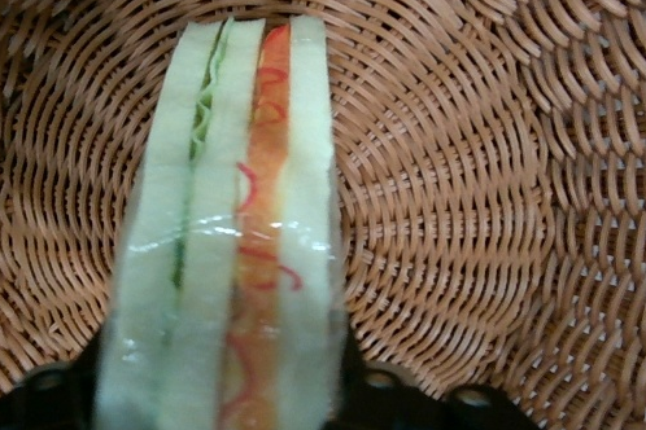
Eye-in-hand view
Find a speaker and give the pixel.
Not in view
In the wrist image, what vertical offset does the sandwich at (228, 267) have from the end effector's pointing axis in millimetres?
37 mm up
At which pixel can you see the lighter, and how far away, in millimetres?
No lighter in this image
